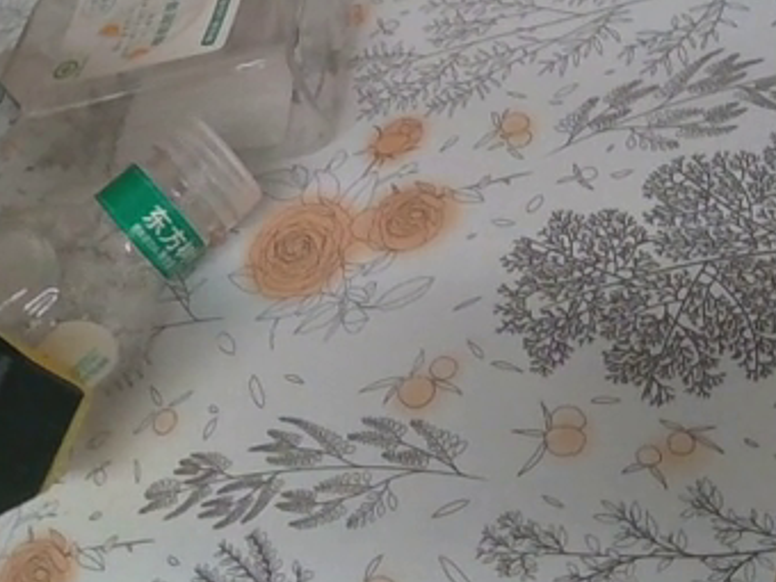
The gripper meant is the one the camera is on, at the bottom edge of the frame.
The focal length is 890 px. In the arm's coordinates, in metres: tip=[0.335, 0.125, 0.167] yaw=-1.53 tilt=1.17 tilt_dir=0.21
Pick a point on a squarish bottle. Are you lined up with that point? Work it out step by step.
Squarish bottle: pixel (186, 44)
Spot straight below the gripper: below the image
Gap right in the image: about -0.092 m
Gap up in the image: about 0.237 m
Image right, in the arm's axes = (cos(yaw), sin(yaw)) = (cos(-1.53), sin(-1.53)) = (0.041, -0.999)
Image up, in the arm's axes = (-sin(yaw), cos(yaw)) = (0.999, 0.041)
Move = gap right * image right + gap up * image up = -0.092 * (0.041, -0.999) + 0.237 * (0.999, 0.041) = (0.233, 0.102) m
Target = tip + move = (0.335, 0.125) + (0.233, 0.102) = (0.568, 0.227) m
Length of the move = sqrt(0.233^2 + 0.102^2) = 0.254 m
Lined up (within 0.02 m)? 0.254 >= 0.02, so no
